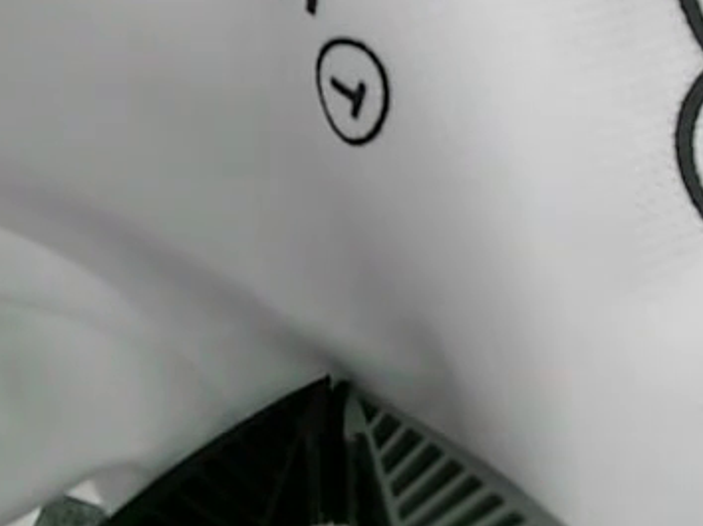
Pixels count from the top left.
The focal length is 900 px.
Operator: Find the distance between the surface at (360, 225) and the camera. Roughly is fine. Tell me briefly.
Robot: Estimated at 141mm.
Operator: In the actual world, the surface at (574, 441) is how far from the surface at (134, 205)? Roughly is fine. Answer in a sentence.
Robot: That's roughly 80mm.
Operator: Tell me the distance between the camera and the surface at (344, 247). Roughly is fine. Answer in a sentence.
Robot: It's 143mm away.
Operator: camera distance: the surface at (684, 74) less than the surface at (122, 392)? Reply YES or NO.
Robot: YES.
Operator: What's the distance from my viewpoint to the surface at (574, 441)? Roughly is fine. Answer in a sentence.
Robot: The depth is 145mm.
Operator: What's the z-distance of the surface at (134, 205) from the camera? Roughly is fine. Answer in a sentence.
Robot: I'd estimate 143mm.
Operator: If you stretched a string from the surface at (360, 225) straight to the surface at (122, 392), how long would it be? Roughly is fine. Answer in a sentence.
Robot: They're about 49mm apart.
